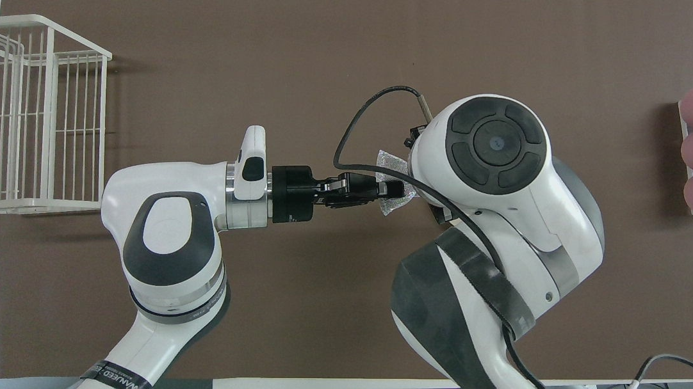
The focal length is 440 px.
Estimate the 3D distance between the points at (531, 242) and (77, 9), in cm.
102.9
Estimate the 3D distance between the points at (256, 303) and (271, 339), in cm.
7.2
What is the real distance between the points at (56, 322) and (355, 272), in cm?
56.1
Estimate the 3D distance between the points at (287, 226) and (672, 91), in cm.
80.4
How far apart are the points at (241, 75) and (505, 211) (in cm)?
72.2
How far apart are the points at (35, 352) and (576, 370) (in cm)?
100.3
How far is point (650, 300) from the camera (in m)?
0.829
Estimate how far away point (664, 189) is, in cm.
84.7
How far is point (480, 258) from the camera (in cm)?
31.9
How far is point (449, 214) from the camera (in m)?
0.550
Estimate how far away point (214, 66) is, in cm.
87.7
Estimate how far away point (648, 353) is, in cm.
81.6
